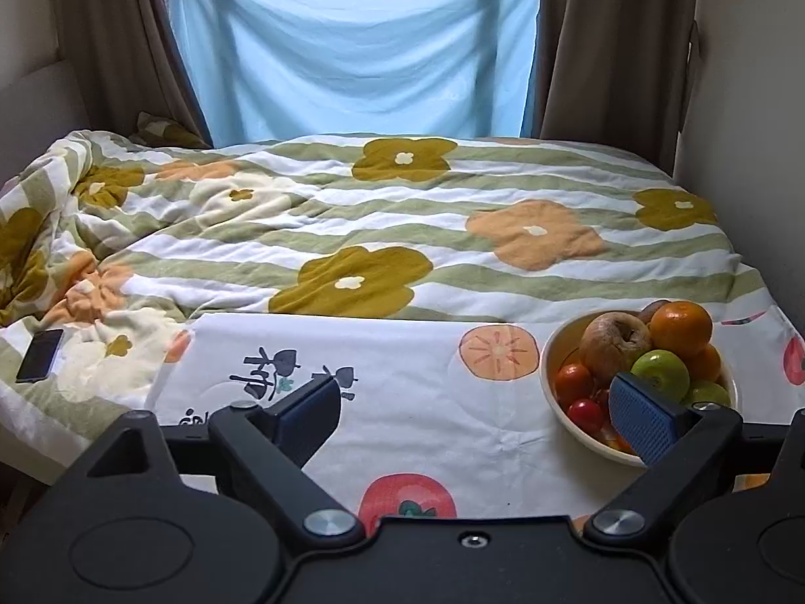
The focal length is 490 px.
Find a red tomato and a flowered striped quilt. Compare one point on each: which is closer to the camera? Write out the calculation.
Red tomato: at (572, 385), depth ≈ 41.7 cm
Flowered striped quilt: at (115, 240), depth ≈ 90.7 cm
Comparison: 41.7 < 90.7
Closer: red tomato
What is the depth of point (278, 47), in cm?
145.6
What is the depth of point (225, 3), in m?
1.332
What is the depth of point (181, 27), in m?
1.344
